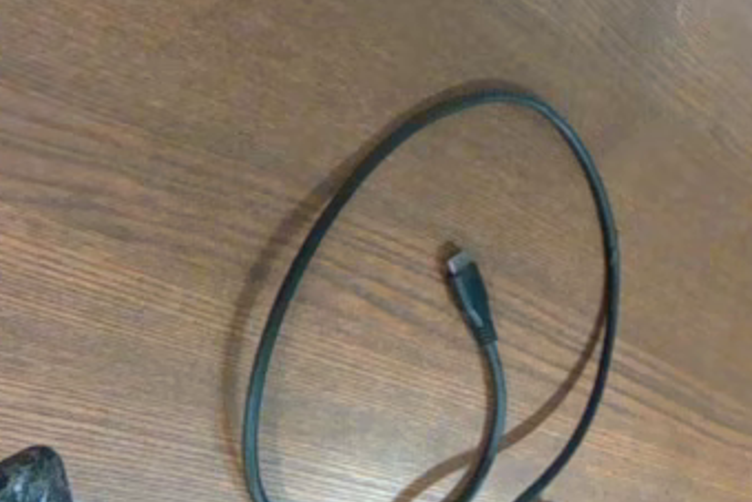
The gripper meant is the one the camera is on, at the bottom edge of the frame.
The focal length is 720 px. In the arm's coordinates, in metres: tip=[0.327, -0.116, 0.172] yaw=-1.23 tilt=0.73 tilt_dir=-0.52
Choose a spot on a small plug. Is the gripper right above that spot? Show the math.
Small plug: at (463, 273)
Spot straight below the gripper: (126, 330)
Gap right in the image: about 0.140 m
Gap up in the image: about 0.018 m
Image right, in the arm's axes = (cos(yaw), sin(yaw)) = (cos(-1.23), sin(-1.23)) = (0.334, -0.942)
Image up, in the arm's axes = (-sin(yaw), cos(yaw)) = (0.942, 0.334)
Move = gap right * image right + gap up * image up = 0.140 * (0.334, -0.942) + 0.018 * (0.942, 0.334) = (0.064, -0.126) m
New position = tip + move = (0.327, -0.116) + (0.064, -0.126) = (0.391, -0.242) m
Distance to move = sqrt(0.064^2 + (-0.126)^2) = 0.141 m
Lined up (within 0.02 m)? 0.141 >= 0.02, so no
